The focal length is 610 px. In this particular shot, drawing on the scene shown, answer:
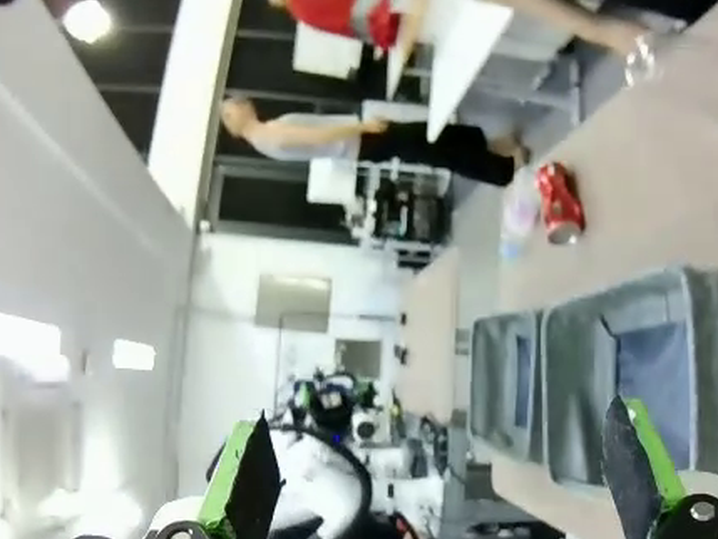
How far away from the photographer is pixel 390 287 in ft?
18.708

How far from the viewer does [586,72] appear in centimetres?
271.1

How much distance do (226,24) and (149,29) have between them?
2.338 ft

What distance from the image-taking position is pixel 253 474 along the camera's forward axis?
0.424 feet

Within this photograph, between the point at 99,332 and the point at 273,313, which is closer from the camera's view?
the point at 99,332

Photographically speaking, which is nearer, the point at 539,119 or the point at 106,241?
the point at 539,119

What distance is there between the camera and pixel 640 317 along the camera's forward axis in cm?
63.1

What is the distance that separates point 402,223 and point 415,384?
290.8 cm

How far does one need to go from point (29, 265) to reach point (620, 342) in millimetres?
2805

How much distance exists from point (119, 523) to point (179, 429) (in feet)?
5.729

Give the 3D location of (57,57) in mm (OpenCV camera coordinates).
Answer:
(-1591, -1090, 2815)

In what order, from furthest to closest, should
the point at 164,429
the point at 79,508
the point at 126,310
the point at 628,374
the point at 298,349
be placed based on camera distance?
the point at 298,349 → the point at 164,429 → the point at 126,310 → the point at 79,508 → the point at 628,374

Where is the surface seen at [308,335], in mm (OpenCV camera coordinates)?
(-463, 604, 5593)

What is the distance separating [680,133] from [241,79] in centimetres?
518.4

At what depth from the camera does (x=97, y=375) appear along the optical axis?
356.2 cm

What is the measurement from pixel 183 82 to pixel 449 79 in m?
3.414

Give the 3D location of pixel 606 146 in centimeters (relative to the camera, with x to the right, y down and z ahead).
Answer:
(33.1, -16.6, 76.7)

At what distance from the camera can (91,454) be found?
3392mm

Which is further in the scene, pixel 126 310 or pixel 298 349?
pixel 298 349

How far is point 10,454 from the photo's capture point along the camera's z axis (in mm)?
2455

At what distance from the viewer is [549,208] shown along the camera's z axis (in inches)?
33.32

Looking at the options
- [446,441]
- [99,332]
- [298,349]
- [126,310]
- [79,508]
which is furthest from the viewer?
[298,349]

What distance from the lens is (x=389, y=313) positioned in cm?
567.4
